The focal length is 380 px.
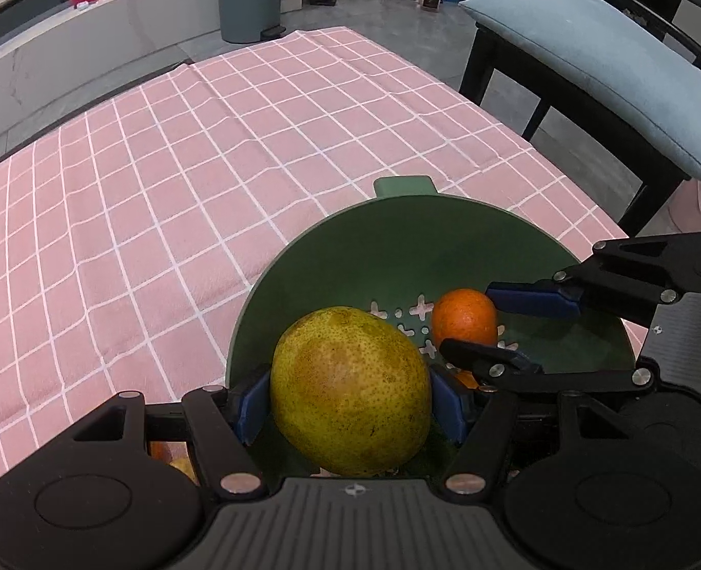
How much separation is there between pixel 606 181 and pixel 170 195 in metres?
1.13

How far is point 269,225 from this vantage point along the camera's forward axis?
0.27 meters

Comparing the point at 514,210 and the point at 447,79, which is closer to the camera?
the point at 514,210

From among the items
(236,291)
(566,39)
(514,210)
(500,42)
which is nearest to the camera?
(236,291)

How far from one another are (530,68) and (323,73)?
303mm

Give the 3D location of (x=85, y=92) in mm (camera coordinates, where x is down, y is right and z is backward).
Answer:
(-702, -974, -1022)

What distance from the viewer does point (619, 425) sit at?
6.9cm

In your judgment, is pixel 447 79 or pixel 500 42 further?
pixel 447 79

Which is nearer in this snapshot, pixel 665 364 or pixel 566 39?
pixel 665 364

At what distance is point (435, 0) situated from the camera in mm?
1429

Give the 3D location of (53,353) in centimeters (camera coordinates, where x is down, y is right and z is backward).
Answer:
(4.7, -20.4, -20.2)

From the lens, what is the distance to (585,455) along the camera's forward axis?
0.196ft

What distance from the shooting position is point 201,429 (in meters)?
0.08

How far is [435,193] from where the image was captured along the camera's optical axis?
18.7 cm

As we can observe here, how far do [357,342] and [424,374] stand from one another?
27mm

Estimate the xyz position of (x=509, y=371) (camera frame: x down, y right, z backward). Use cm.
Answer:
(3.4, 6.2, -13.8)

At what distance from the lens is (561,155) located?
951 millimetres

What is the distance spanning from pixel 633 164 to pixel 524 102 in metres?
0.84

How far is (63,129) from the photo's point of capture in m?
0.32

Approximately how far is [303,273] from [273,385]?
2.64 inches

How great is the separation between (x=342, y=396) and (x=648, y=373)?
0.332 feet

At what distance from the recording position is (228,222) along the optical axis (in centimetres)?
26.5

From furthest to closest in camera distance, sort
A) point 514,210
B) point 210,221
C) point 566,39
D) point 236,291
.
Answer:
point 566,39, point 514,210, point 210,221, point 236,291
